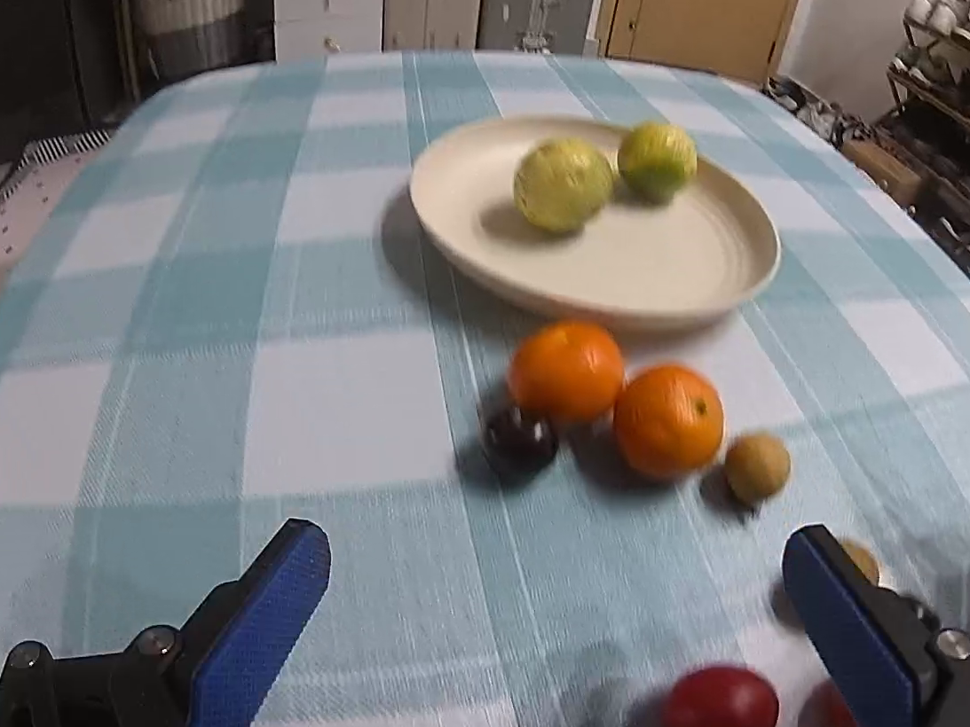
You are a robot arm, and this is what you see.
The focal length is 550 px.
width of the large green-yellow fruit at pixel (563, 186)? No need to be exact.
0.06 m
distance camera the cream plate
No need to be exact.
0.32 m
In the actual world, the large green-yellow fruit at pixel (563, 186) is how far from the red tomato at pixel (721, 710)? No need to be exact.
0.26 m
